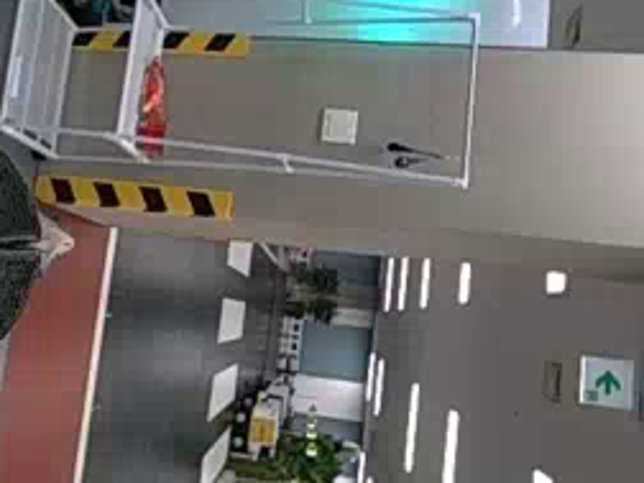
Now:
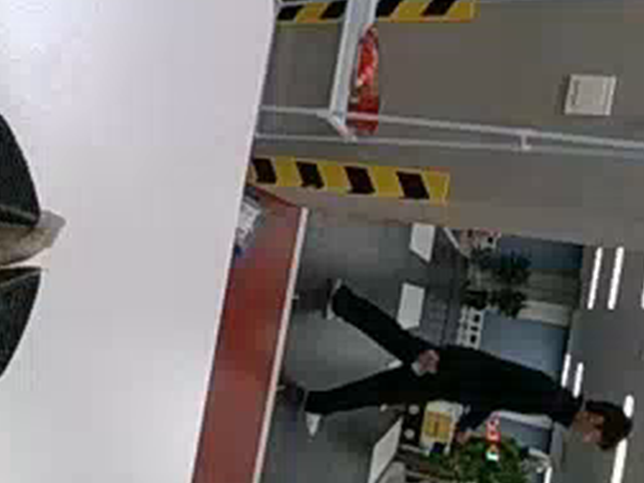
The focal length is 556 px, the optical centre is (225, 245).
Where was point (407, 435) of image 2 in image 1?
[236, 443]
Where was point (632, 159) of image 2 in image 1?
[372, 180]
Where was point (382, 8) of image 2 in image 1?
[169, 41]
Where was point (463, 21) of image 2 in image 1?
[240, 58]
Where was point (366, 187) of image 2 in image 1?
[160, 206]
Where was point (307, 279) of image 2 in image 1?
[121, 299]
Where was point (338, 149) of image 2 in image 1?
[132, 170]
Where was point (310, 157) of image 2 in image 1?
[106, 177]
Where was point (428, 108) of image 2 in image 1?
[211, 134]
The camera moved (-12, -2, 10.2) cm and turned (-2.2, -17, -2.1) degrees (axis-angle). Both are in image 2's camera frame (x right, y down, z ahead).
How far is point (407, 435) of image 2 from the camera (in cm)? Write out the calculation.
Same point in image 1: (236, 443)
Lens distortion: small
Corrected for the turn = (236, 443) rotated by (2.2, 17, 2.1) degrees = (398, 432)
Disparity in x = 398 - 407 = -9 px, too small to triangulate
Estimated depth: about 816.7 cm
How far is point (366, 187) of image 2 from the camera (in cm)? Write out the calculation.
Same point in image 1: (160, 206)
Lens distortion: small
Corrected for the turn = (160, 206) rotated by (2.2, 17, 2.1) degrees = (328, 185)
Disparity in x = 328 - 366 = -38 px
Pixels from centre = 328 - 225 = 103 px
Depth = (focal length * move right - pixels from centre * move ahead) / disparity = (556 * (-12) - 103 * 10.2) / (-38) = (-6672 - 1050.6) / (-38) = -7722.6 / (-38) = 203.2 cm
